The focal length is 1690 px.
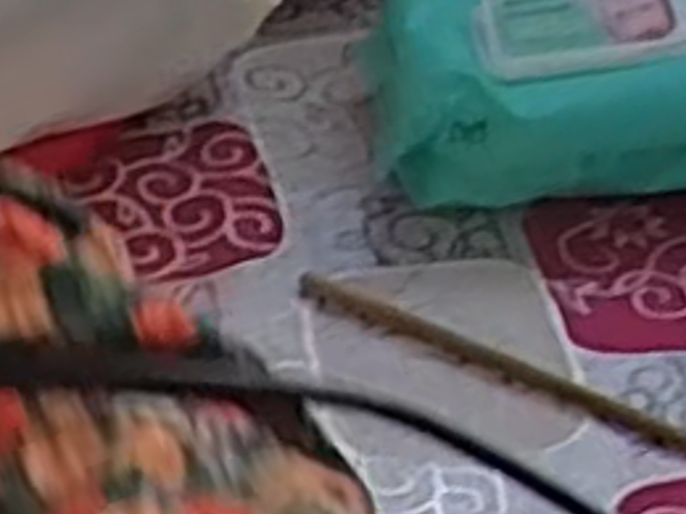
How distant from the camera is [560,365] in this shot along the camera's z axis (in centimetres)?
69.9

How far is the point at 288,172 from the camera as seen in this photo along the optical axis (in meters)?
0.784

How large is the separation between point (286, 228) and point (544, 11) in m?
0.149

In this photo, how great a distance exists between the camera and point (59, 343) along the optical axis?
274mm

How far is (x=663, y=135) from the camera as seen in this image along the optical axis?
75.5 centimetres

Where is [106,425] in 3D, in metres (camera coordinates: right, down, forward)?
(-0.038, 0.027, 0.270)

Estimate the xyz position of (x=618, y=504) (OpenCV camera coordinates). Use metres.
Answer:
(0.106, 0.095, 0.660)

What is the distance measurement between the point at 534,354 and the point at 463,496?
0.263 feet

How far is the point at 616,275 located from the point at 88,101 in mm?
242

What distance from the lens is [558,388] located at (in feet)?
2.270

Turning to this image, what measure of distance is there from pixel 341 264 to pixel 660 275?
0.448ft

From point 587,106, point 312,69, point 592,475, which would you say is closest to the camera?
point 592,475

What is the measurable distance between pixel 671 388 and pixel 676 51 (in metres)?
0.151

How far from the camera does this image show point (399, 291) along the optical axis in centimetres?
73.5

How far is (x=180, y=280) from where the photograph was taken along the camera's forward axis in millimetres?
731

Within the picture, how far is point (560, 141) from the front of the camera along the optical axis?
739 millimetres

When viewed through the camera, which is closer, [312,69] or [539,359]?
[539,359]

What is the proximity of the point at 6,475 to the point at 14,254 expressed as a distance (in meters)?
0.037

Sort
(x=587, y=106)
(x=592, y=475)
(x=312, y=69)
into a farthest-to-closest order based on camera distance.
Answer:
(x=312, y=69)
(x=587, y=106)
(x=592, y=475)

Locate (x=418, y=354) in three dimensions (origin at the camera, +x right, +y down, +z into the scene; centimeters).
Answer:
(3.1, 4.1, 70.5)

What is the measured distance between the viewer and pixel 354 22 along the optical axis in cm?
84.8

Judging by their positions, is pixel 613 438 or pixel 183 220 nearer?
pixel 613 438
